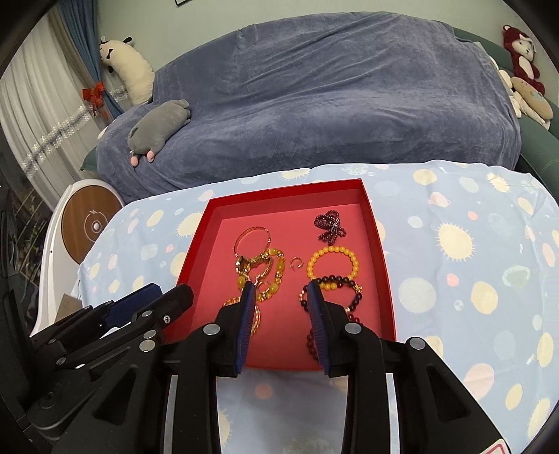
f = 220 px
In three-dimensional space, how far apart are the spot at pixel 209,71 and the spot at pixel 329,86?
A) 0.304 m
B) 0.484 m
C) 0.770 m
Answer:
C)
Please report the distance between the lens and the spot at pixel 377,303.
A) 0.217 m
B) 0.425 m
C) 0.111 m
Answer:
A)
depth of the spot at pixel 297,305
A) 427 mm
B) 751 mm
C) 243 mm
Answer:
C)
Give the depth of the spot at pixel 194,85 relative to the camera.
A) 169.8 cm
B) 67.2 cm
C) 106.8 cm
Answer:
C)
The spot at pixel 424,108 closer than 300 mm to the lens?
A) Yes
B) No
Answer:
B)
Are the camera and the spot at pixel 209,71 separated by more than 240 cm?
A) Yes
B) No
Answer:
B)
